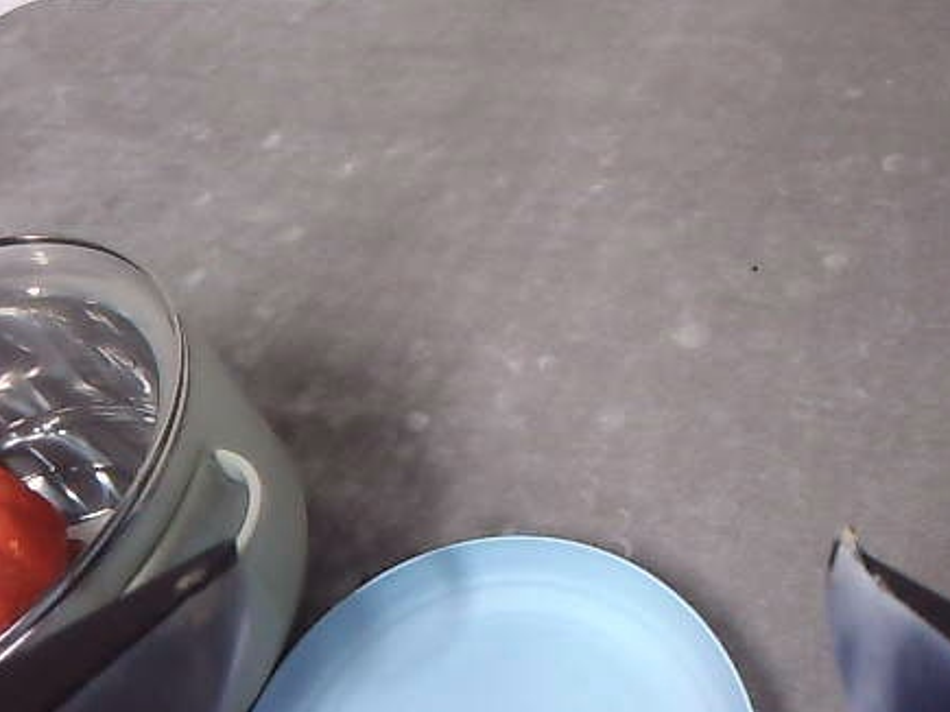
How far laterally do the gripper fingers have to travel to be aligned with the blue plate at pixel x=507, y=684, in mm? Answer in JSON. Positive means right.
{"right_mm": -11}
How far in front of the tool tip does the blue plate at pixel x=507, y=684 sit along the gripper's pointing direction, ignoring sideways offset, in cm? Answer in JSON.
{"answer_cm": 21.0}
